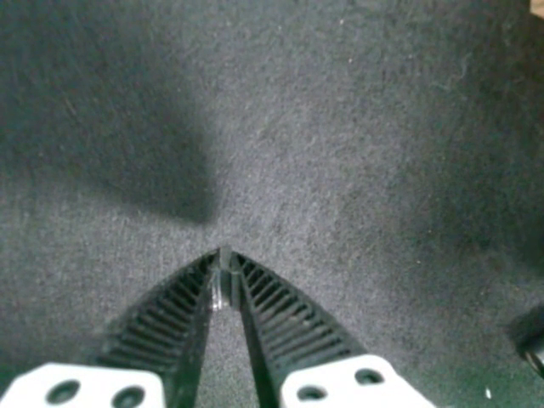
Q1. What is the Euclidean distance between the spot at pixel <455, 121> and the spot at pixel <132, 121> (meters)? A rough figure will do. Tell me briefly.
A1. Straight line: 0.11 m.

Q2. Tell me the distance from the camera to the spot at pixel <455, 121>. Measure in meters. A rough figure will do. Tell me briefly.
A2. That's 0.13 m.

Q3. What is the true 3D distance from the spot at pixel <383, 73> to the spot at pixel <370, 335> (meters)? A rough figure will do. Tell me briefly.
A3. ~0.09 m

